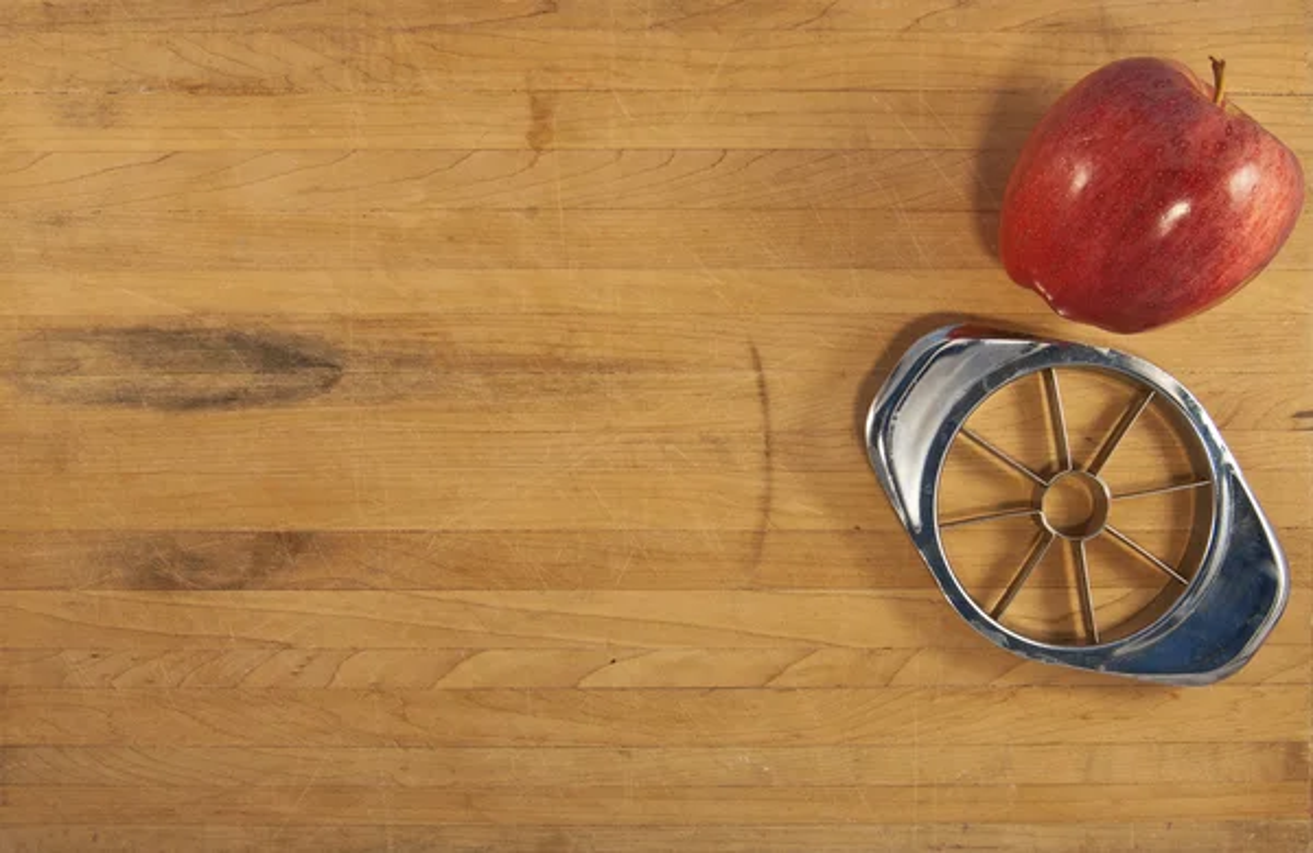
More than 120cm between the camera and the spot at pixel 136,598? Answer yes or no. No
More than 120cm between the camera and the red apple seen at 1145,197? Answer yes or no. No
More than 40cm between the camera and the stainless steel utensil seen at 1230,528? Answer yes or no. Yes
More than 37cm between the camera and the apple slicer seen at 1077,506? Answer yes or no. Yes
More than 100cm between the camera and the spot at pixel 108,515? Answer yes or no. No
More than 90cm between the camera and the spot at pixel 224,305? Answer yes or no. No
